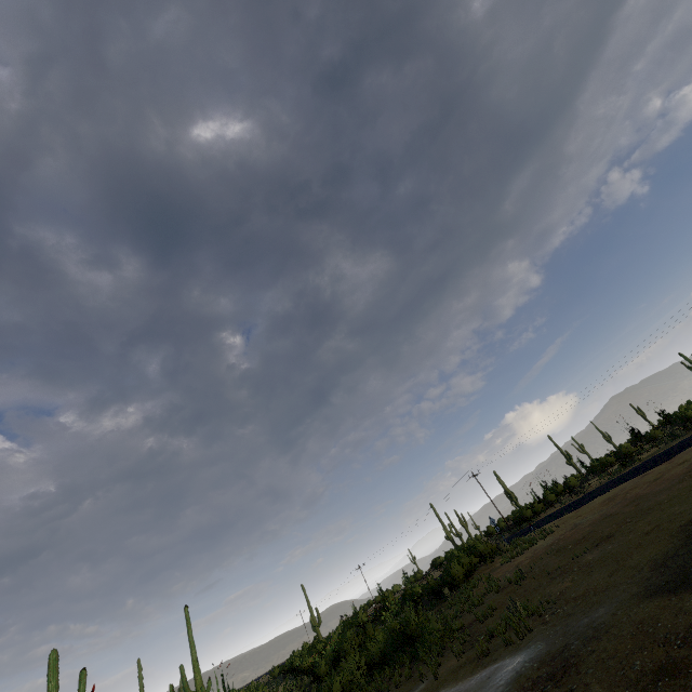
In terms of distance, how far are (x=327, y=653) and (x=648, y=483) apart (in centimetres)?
2446

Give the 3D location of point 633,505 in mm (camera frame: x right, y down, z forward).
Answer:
(13988, 7771, 16859)

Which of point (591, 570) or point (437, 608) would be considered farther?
point (437, 608)

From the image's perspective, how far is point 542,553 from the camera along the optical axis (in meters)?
19.5

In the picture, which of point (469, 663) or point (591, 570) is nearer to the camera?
point (469, 663)

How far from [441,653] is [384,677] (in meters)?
4.70

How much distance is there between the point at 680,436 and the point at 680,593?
31570mm

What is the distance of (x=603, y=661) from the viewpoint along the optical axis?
6234mm

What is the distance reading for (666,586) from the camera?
7395 mm

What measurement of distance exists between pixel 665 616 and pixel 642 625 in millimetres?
452

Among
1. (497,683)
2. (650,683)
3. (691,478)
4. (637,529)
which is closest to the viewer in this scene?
(650,683)

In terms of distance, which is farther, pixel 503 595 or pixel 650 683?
pixel 503 595

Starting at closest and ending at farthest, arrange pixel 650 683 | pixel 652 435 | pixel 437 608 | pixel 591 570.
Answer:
pixel 650 683
pixel 591 570
pixel 437 608
pixel 652 435

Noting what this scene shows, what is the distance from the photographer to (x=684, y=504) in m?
12.1

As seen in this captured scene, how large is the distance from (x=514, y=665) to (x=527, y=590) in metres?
7.28

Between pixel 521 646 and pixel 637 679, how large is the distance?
16.3ft

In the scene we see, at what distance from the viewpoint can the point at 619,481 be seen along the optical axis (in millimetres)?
26453

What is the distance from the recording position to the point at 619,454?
3897cm

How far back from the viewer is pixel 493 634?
38.8 ft

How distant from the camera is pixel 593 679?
19.5 feet

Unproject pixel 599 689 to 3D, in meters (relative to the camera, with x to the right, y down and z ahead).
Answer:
(4.11, 5.57, 5.61)

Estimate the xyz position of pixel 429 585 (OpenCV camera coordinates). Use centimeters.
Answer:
(654, 1868, 2698)

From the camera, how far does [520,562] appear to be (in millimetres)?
20578
